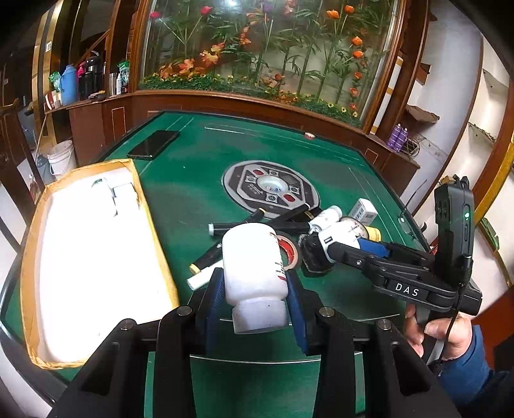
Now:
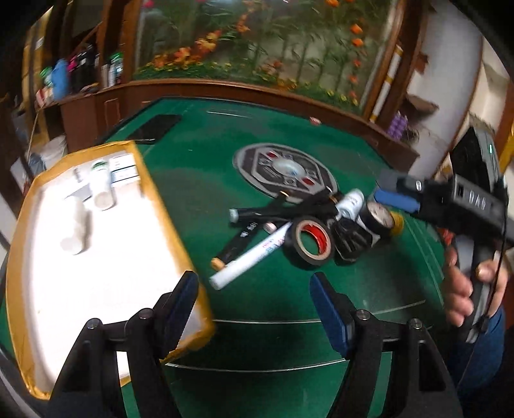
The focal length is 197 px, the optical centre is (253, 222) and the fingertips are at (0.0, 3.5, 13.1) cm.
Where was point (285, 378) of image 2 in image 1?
[250, 370]
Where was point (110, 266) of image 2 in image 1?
[106, 268]
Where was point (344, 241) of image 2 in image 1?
[312, 255]
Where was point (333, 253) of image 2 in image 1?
[300, 265]
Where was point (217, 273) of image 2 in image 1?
[193, 276]
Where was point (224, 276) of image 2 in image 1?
[198, 279]
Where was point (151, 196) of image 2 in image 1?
[143, 210]
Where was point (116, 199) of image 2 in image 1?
[113, 212]
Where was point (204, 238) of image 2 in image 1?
[185, 247]
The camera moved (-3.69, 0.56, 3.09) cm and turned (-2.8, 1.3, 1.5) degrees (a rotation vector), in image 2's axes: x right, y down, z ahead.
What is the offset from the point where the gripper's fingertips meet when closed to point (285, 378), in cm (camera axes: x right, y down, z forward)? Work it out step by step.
In image 1: (250, 370)
Lens distortion: too large to triangulate
Estimated depth ≈ 12.4 cm
Right of the camera ≈ 2.6 cm
Down from the camera ≈ 12.9 cm
Offset = (right, down, depth) − fingertips = (2.6, 12.9, 12.4) − (0.0, 3.5, 13.1) = (2.6, 9.4, -0.7) cm
Would the fingertips close on that exact spot? no
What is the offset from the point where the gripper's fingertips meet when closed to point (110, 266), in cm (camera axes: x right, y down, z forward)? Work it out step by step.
In image 1: (106, 268)
Lens distortion: too large to triangulate
Estimated depth ≈ 15.0 cm
Right of the camera ≈ -13.8 cm
Down from the camera ≈ 4.3 cm
Offset = (right, down, depth) − fingertips = (-13.8, 4.3, 15.0) − (0.0, 3.5, 13.1) = (-13.8, 0.8, 1.9) cm
Would the fingertips close on that exact spot? no
